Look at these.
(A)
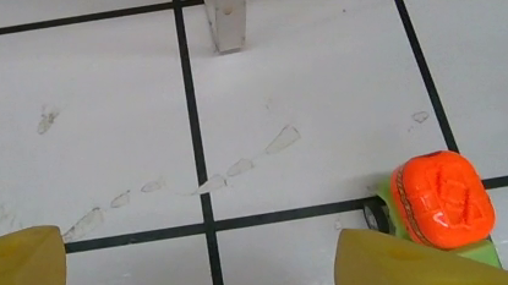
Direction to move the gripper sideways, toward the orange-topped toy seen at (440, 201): right.
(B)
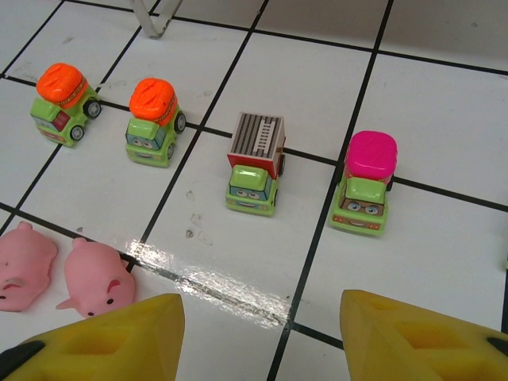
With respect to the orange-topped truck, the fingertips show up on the right side of the frame.
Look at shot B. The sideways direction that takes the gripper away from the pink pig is right.
